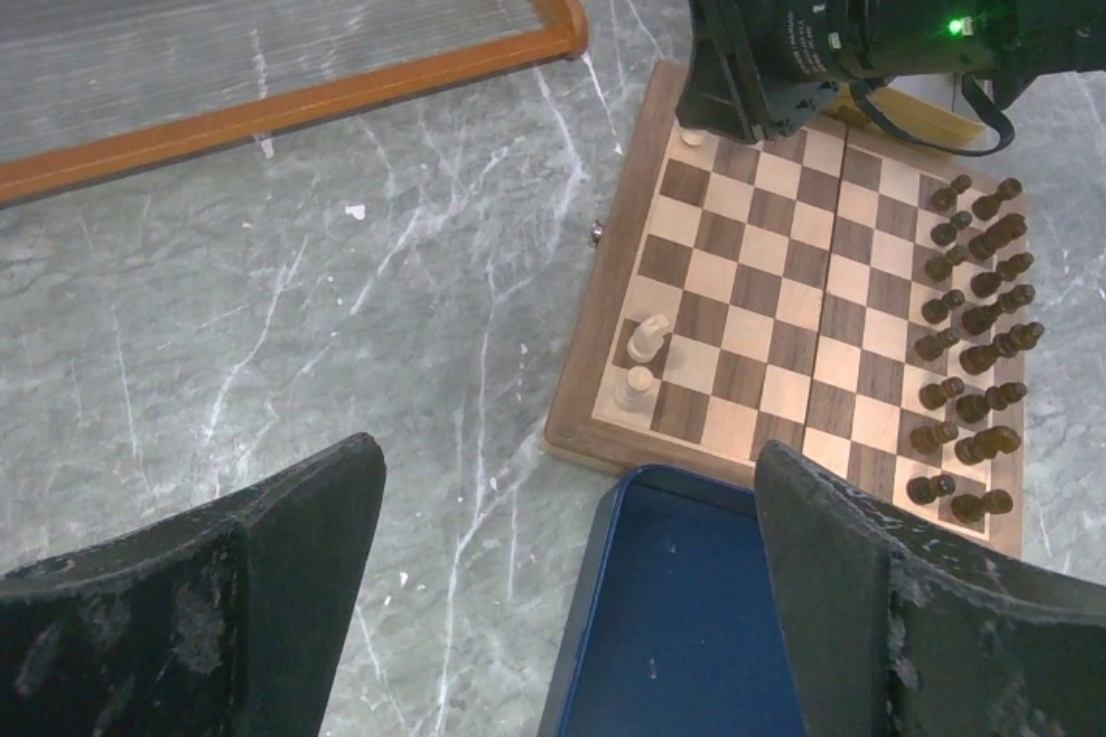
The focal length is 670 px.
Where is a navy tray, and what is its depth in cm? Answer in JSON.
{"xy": [671, 667], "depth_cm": 35.3}
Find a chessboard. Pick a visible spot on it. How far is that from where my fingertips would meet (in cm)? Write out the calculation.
Where the fingertips would meet: at (566, 447), depth ≈ 14.9 cm
Chessboard: at (767, 247), depth ≈ 43.0 cm
Forward = object depth - fingertip depth = 43.0 - 14.9 = 28.1 cm
Right of the fingertips ≈ 11.7 cm
Down from the fingertips ≈ -9.4 cm
Distance = sqrt(forward^2 + right^2 + down^2) = sqrt(28.1^2 + 11.7^2 + (-9.4)^2) = 31.9 cm
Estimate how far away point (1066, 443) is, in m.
0.450
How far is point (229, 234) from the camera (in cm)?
39.5
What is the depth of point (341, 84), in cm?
42.8
